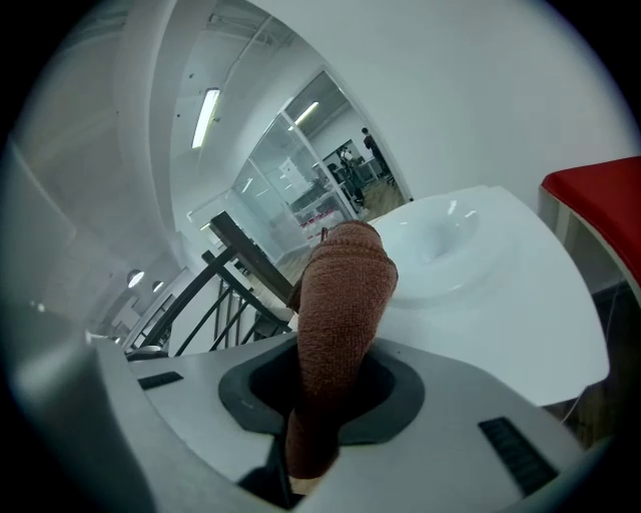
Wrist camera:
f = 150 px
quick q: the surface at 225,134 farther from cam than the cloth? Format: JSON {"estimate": true}
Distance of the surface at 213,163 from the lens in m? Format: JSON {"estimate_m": 2.72}
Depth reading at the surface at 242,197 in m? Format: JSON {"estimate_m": 3.41}
